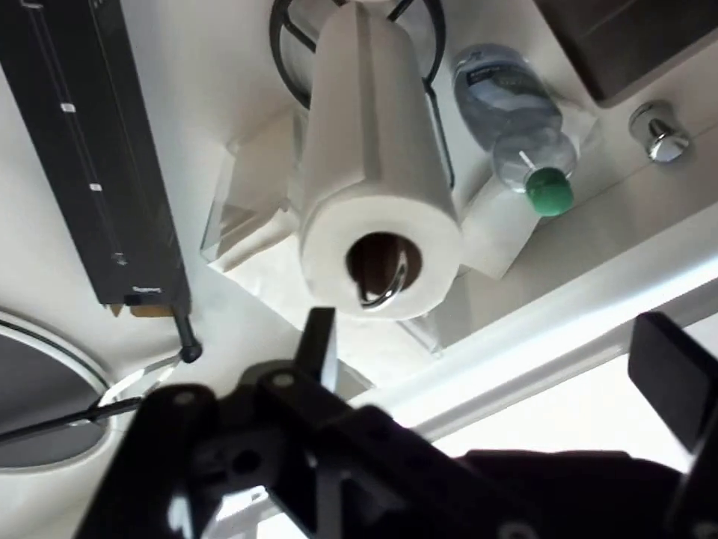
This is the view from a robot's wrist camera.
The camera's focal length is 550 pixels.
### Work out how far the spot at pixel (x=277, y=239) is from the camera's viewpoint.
Measured from the camera, the spot at pixel (x=277, y=239) is 45.8 cm away.

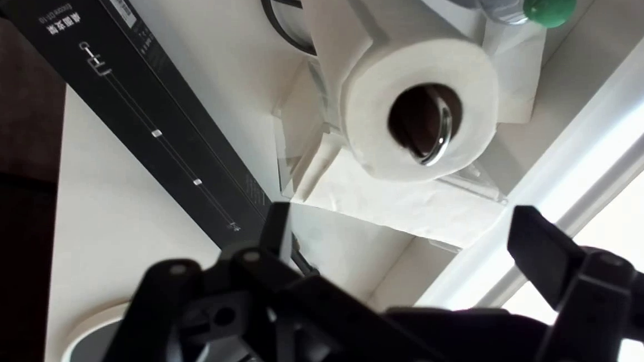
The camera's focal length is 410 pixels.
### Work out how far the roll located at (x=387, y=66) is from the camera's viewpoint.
Measured from the camera, the roll located at (x=387, y=66) is 19.9 cm away.

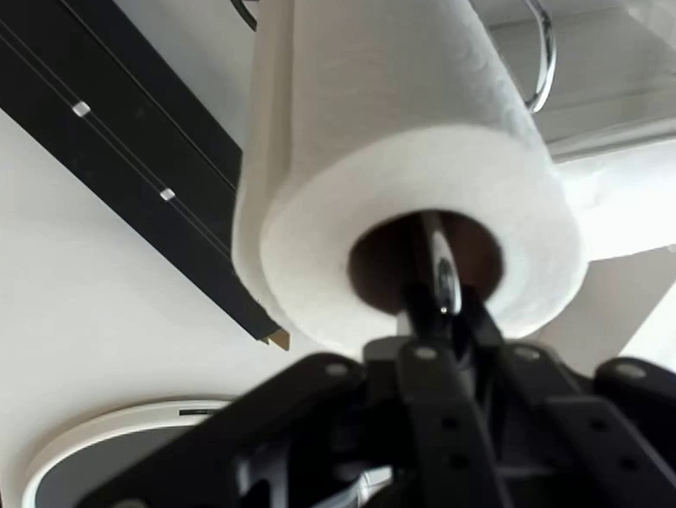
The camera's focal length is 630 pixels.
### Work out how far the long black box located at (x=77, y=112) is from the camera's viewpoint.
Measured from the camera, the long black box located at (x=77, y=112) is 42.7 cm away.

